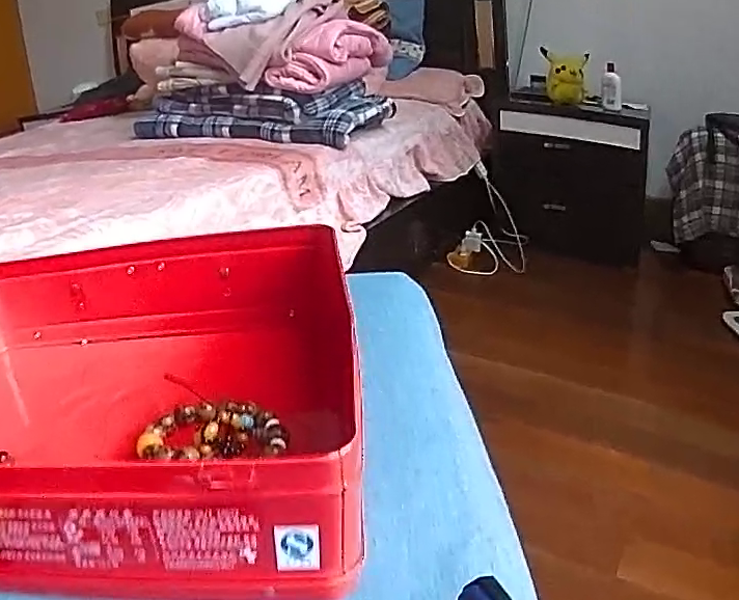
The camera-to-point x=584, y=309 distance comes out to 1.67 m.
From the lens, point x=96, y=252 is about 0.38 m away.
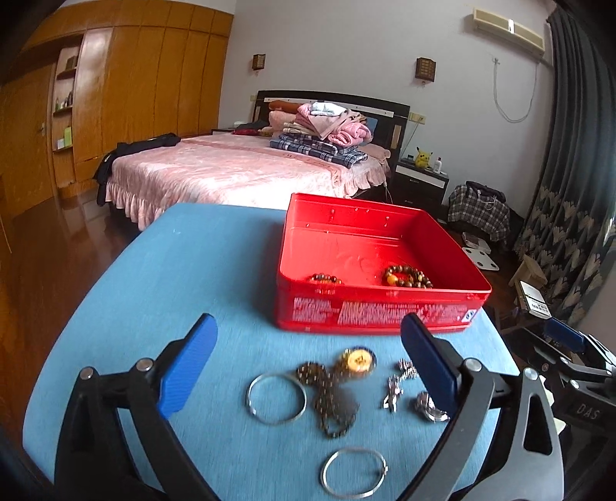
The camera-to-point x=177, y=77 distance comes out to 2.18 m.
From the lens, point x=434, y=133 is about 1.90 m away.
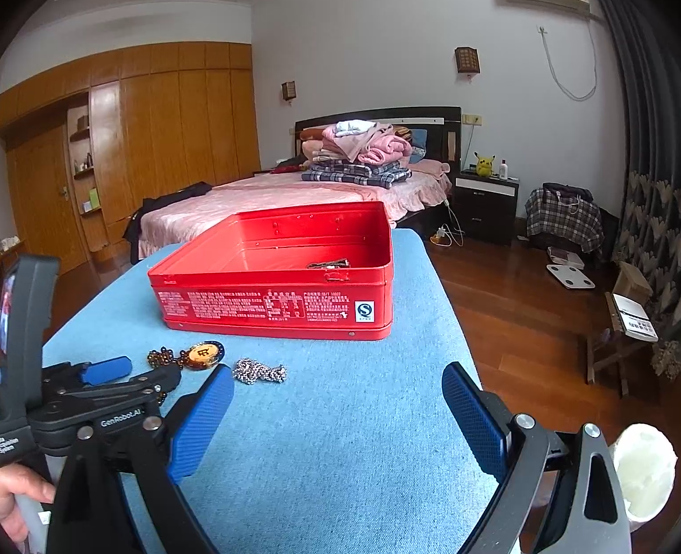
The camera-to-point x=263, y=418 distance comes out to 0.16 m.
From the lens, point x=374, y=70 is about 2.11 m away.
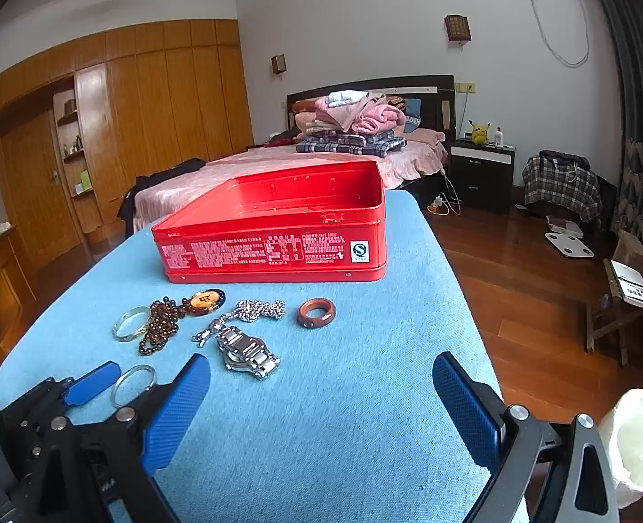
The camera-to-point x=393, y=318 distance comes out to 0.20 m.
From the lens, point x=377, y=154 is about 1.35 m away.
